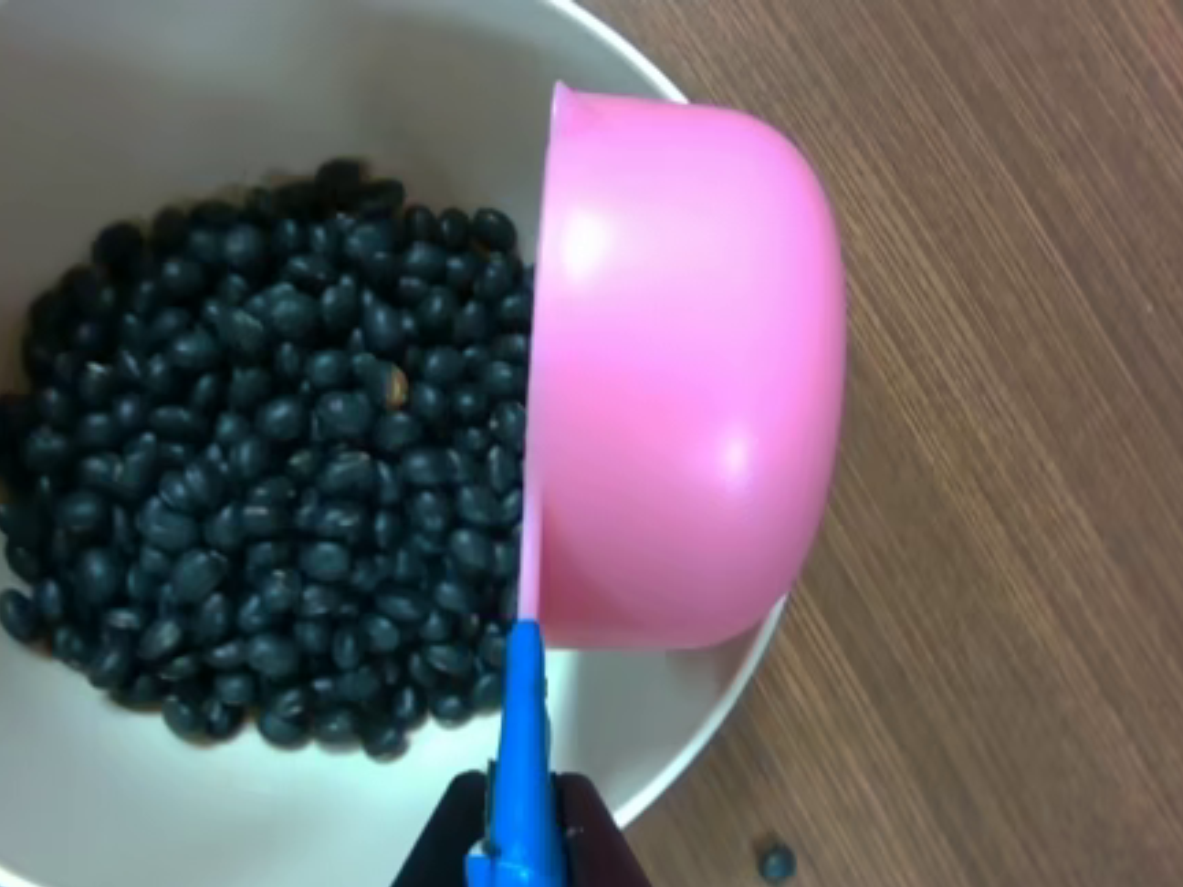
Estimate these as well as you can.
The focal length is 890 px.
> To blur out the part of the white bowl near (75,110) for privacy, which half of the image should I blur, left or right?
Left
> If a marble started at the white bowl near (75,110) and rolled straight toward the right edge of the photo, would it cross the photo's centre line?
Yes
